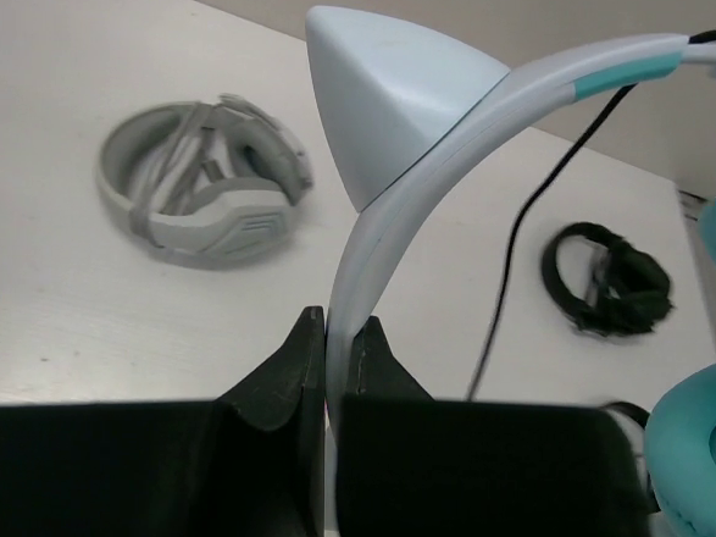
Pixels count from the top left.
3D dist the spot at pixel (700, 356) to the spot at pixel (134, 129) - 84.2 centimeters
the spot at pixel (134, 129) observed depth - 52.0 centimeters
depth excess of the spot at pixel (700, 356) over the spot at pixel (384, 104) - 60.9 centimeters
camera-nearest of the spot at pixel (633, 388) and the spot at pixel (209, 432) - the spot at pixel (209, 432)
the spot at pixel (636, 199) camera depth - 82.9 centimeters
